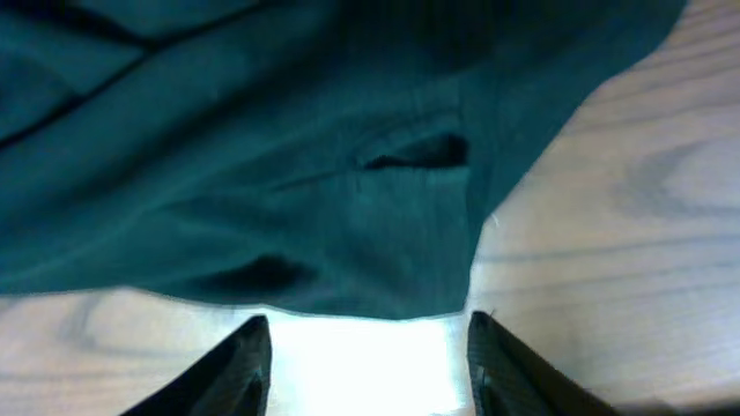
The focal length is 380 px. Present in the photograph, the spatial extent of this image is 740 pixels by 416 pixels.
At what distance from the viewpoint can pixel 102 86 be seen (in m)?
0.16

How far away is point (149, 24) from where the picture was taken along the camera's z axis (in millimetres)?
148

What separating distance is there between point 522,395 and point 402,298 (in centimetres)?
14.0

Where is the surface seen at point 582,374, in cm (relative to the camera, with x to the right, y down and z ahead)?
(14.2, 11.1, 24.4)

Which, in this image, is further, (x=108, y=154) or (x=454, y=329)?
(x=454, y=329)

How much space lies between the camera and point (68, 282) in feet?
0.67

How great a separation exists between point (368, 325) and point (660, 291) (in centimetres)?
17.0

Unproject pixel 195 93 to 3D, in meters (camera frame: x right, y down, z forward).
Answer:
(-0.072, -0.048, 0.159)

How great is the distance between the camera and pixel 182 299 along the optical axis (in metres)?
0.21

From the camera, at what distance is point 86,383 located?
0.25 m

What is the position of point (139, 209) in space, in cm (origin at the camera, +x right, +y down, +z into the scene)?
(-10.6, 0.2, 17.4)

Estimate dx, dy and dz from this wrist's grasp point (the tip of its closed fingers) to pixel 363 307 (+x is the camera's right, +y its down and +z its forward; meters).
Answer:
(-0.001, 0.022, 0.116)

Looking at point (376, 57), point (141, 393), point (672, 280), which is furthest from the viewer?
point (141, 393)

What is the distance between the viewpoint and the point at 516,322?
8.84 inches

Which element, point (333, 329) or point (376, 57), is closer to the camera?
point (376, 57)

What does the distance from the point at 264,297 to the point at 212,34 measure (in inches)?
5.16

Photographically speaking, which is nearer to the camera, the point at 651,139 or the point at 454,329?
the point at 651,139

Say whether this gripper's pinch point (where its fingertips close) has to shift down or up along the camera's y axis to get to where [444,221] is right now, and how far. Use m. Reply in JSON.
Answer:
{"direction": "up", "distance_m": 0.028}

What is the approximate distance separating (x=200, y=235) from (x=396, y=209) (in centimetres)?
9.5

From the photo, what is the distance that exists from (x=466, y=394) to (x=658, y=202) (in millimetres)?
164

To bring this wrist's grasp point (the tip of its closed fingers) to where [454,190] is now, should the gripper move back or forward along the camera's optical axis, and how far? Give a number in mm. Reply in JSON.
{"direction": "forward", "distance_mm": 77}

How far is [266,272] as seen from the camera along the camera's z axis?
0.649 ft

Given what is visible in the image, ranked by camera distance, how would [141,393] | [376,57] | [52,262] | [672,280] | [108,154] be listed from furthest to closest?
1. [141,393]
2. [672,280]
3. [52,262]
4. [108,154]
5. [376,57]

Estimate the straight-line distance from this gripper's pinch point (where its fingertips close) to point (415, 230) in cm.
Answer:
9.3

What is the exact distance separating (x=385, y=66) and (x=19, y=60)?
0.15 metres

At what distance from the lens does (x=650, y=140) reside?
0.17 meters

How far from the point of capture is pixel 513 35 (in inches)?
5.95
